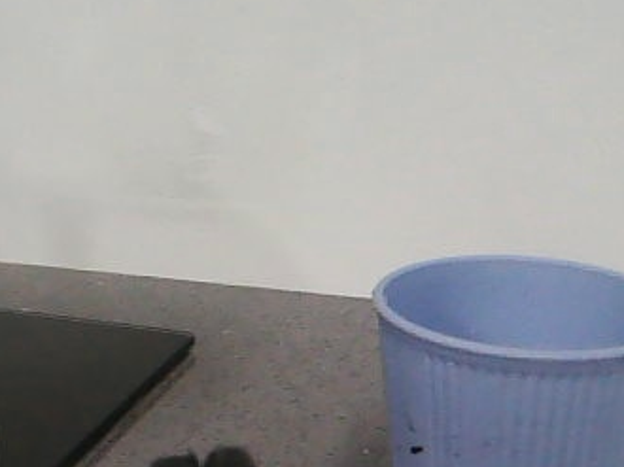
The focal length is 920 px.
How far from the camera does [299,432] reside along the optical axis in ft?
1.378

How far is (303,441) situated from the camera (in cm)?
41.2

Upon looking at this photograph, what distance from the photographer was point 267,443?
0.410 meters

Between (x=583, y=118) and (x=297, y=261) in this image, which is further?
(x=297, y=261)

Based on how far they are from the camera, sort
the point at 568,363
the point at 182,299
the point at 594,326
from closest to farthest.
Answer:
the point at 568,363 → the point at 594,326 → the point at 182,299

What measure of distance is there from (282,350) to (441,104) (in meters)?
0.171

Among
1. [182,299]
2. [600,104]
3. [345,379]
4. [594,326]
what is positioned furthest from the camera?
[182,299]

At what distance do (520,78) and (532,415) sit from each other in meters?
0.334

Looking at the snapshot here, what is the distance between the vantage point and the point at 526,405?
0.237 m

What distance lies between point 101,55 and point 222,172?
10.9cm

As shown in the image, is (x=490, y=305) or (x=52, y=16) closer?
(x=490, y=305)

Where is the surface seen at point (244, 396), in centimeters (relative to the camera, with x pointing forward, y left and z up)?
(45.6, 3.3, -8.1)

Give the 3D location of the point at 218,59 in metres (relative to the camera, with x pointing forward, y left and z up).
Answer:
(0.576, 0.058, 0.108)

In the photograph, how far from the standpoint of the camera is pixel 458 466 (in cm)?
25.3

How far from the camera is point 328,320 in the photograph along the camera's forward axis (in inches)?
21.60

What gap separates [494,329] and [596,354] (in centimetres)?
7.7

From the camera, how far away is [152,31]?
58.2 cm

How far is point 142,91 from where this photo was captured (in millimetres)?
592

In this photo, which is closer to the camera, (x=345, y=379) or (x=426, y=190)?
(x=345, y=379)

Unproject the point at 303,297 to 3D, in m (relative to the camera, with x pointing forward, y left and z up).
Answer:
(0.585, 0.005, -0.041)

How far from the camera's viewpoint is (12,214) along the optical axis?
0.636m

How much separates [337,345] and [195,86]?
0.627ft

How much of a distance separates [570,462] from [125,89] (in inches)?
16.75
